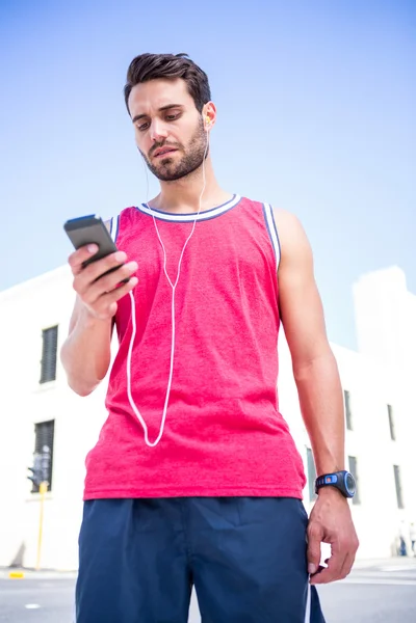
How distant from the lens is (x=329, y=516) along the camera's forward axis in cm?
162

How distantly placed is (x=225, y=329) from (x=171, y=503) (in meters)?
0.46

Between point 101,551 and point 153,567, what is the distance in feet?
0.40

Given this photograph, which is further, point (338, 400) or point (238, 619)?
point (338, 400)

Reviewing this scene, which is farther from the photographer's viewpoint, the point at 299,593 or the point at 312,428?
the point at 312,428

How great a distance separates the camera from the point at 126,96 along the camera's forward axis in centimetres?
215

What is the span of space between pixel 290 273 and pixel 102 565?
938 mm

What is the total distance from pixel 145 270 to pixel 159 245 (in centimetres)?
9

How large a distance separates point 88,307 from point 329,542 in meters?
0.82

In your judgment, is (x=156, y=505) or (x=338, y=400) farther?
(x=338, y=400)

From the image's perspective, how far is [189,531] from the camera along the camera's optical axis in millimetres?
1499

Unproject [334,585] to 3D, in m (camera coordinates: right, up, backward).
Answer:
(1.95, -4.24, -10.21)

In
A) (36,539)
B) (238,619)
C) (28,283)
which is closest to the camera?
(238,619)

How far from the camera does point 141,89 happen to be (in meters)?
2.02

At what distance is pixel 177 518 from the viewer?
1.51 m

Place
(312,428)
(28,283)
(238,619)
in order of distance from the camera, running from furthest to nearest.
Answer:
(28,283)
(312,428)
(238,619)

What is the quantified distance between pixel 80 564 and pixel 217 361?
0.58 meters

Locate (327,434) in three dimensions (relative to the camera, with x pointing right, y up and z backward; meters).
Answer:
(0.32, -0.33, -1.77)

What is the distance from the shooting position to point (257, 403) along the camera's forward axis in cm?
165

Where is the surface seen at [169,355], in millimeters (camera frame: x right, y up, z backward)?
(-99, -112, -1679)

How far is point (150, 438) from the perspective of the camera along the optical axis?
1570mm

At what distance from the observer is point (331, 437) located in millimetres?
1766

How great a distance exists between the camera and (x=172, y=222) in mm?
1936
